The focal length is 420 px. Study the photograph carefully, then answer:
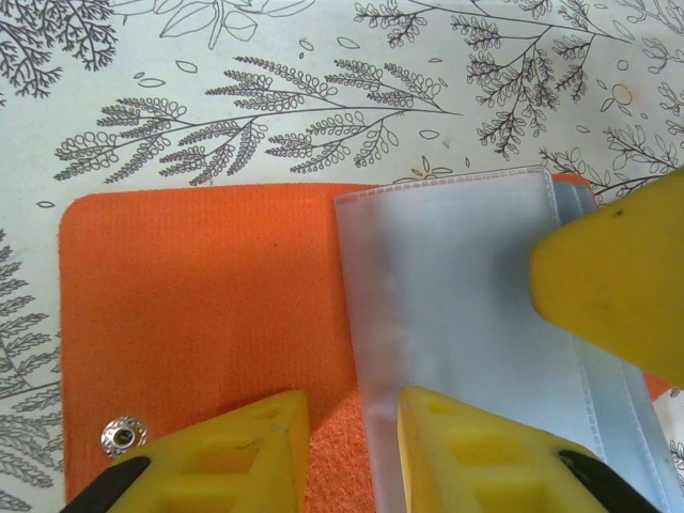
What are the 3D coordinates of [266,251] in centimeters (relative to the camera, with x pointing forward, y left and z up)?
(10.0, 1.9, 0.1)

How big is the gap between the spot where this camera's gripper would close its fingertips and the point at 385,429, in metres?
0.010

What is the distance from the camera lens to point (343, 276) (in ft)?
0.340

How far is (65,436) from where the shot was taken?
84mm

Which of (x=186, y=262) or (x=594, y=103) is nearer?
(x=186, y=262)

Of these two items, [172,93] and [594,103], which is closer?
[172,93]

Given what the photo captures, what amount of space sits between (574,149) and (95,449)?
0.161 m

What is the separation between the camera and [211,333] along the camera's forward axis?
0.093 metres

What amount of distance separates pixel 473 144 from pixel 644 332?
0.273ft

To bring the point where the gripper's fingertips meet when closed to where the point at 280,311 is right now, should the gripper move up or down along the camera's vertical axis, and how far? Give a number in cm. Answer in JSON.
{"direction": "up", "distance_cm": 2.2}

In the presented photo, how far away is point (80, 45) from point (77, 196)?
4.0 centimetres

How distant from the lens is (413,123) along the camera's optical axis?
125 mm

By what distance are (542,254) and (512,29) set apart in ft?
0.340

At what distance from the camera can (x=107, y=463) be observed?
3.30 inches

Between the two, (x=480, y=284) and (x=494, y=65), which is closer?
(x=480, y=284)

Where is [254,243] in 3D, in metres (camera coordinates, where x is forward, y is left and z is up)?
(0.099, 0.022, 0.003)

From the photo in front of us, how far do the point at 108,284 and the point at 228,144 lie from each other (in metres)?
0.045

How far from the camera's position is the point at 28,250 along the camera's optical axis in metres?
0.090

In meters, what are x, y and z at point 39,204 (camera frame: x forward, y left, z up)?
(0.092, 0.069, 0.012)

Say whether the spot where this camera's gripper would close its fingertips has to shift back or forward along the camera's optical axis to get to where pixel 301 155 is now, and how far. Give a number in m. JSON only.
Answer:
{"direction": "forward", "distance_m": 0.019}

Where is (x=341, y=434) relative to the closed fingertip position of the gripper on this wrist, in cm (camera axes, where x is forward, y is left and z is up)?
(0.3, 0.3, -0.7)

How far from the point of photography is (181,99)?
10.7 cm

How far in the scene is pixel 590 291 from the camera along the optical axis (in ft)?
0.235

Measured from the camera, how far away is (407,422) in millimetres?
81

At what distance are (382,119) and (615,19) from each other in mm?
118
